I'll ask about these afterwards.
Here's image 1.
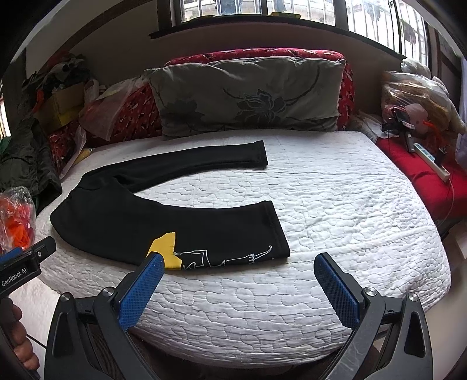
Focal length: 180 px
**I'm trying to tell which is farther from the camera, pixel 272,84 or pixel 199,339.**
pixel 272,84

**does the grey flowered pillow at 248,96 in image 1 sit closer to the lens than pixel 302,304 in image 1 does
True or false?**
false

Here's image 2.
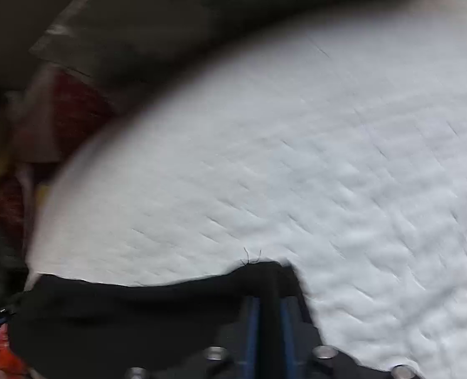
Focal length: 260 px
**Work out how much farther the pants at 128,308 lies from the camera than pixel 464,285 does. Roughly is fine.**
~10 cm

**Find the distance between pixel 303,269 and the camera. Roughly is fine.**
~14 cm

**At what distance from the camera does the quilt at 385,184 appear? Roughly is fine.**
~13 cm

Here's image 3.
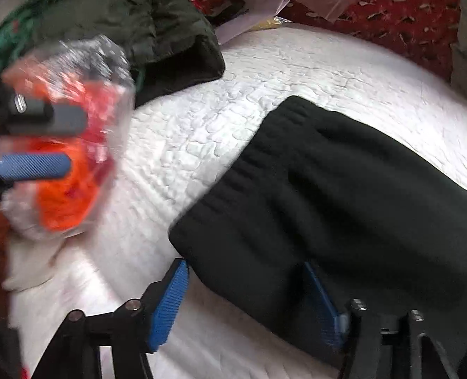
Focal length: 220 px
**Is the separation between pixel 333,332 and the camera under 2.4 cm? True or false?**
false

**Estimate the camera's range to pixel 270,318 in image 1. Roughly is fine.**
~19 cm

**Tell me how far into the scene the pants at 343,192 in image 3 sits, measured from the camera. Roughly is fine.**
~12 cm

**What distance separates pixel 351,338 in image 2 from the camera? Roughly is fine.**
~11 cm

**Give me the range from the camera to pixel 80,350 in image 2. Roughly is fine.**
~18 cm

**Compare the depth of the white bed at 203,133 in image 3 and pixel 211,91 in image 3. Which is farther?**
pixel 211,91 in image 3

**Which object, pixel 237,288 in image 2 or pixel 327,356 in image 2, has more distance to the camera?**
pixel 237,288 in image 2

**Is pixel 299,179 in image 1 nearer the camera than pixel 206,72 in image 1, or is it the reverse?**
pixel 299,179 in image 1

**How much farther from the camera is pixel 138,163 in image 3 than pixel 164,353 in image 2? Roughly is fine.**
7 cm

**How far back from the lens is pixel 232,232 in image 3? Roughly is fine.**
~13 cm

